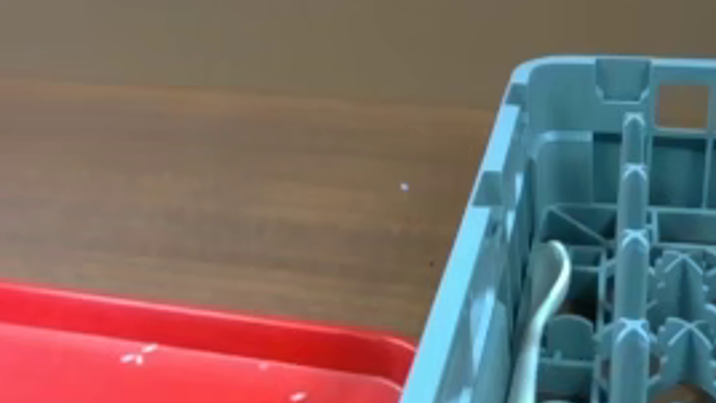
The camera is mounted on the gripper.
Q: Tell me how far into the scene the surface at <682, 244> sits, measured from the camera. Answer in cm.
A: That's 43.4cm.
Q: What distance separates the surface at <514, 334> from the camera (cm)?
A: The camera is 36.3cm from the surface at <514, 334>.
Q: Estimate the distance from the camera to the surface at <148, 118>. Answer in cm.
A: 67.8cm or so.
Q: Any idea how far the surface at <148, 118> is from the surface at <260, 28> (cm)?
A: Looks like 10.7cm.
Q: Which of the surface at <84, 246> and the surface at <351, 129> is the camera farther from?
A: The surface at <351, 129> sits farther back.
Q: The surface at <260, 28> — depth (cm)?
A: I'd estimate 67.5cm.
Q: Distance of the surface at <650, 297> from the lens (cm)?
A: Depth: 38.2cm.
